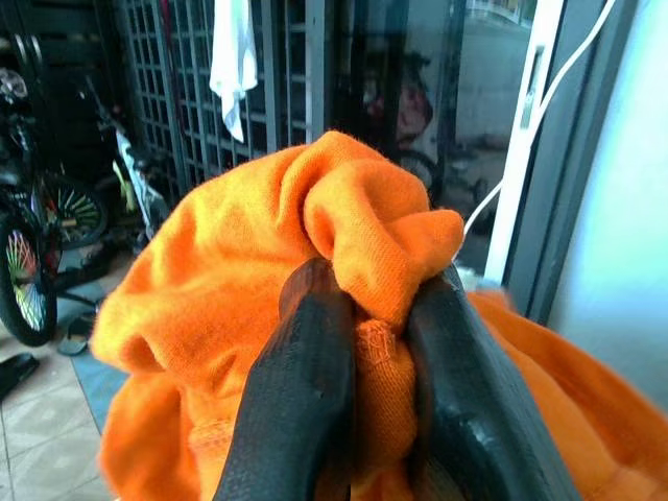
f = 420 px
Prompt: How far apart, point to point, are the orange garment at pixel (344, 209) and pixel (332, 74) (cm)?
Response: roughly 124.4 cm

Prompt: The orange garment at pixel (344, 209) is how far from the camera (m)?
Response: roughly 0.077 m

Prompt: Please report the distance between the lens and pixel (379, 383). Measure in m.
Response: roughly 0.063 m

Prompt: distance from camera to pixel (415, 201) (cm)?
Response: roughly 8.9 cm

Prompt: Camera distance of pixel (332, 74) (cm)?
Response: roughly 122.4 cm

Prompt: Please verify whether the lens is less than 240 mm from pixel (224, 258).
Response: yes

